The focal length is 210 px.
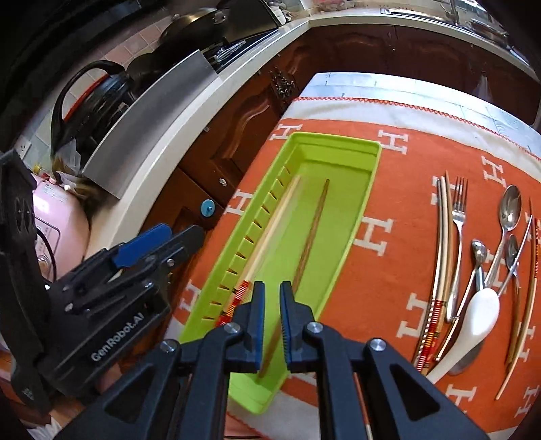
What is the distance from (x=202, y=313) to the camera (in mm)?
203

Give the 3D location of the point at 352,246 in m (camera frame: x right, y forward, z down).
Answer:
(0.085, 0.206, 0.014)

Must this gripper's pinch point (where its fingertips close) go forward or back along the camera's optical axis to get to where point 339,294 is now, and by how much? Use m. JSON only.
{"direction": "forward", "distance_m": 0.063}

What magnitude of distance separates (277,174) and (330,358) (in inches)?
8.51

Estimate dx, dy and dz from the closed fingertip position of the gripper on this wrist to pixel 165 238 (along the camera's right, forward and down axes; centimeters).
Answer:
(-9.4, 3.6, -3.2)

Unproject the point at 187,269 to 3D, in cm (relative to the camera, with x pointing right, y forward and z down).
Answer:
(-17.7, 41.0, 7.7)

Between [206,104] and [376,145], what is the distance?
0.298 meters

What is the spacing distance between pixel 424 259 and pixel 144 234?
0.866 ft

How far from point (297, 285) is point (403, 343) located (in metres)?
0.127

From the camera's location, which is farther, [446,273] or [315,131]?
[315,131]

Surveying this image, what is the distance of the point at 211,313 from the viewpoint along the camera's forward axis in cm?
21.4

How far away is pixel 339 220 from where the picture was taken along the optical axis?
0.221 meters

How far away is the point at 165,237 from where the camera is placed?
0.545 ft

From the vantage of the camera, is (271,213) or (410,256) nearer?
(410,256)

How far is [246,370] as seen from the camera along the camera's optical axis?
0.067 m

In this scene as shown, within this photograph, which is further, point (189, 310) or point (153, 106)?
point (153, 106)

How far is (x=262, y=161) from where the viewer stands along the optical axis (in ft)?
1.015

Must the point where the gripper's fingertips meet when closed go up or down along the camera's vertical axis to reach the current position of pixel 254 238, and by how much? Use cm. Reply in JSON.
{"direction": "up", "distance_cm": 3.0}

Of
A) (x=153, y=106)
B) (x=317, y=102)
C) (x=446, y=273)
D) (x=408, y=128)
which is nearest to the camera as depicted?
(x=446, y=273)

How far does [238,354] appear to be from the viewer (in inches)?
2.73

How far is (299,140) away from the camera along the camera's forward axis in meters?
0.252

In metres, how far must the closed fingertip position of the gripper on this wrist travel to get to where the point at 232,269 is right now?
0.103

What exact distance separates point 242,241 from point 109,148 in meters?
0.272

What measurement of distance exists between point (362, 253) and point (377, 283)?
0.117 ft

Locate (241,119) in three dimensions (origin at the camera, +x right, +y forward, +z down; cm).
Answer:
(-6.8, 42.9, -26.5)

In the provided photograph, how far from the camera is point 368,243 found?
20.0 centimetres

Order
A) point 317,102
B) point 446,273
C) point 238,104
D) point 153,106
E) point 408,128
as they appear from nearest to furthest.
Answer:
point 446,273, point 408,128, point 153,106, point 317,102, point 238,104
